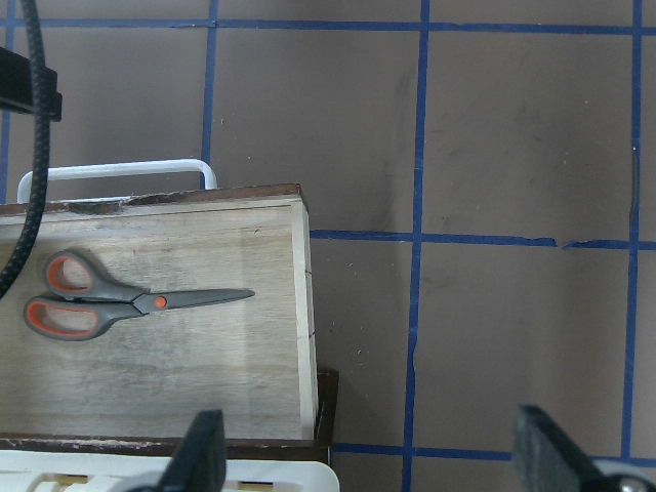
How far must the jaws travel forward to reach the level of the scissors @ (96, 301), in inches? Looking down the gripper's axis, the fingertips are behind the scissors @ (96, 301) by 10.2 inches.
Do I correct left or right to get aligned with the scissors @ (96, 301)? In this image, the scissors @ (96, 301) sits on the gripper's left.
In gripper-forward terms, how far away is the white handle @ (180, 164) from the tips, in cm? The forward offset of the white handle @ (180, 164) from the gripper's fingertips along the gripper's axis is 25.1 centimetres.
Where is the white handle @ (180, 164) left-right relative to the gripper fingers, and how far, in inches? The left/right gap between the gripper fingers and the white handle @ (180, 164) measures 5.5 inches to the left.
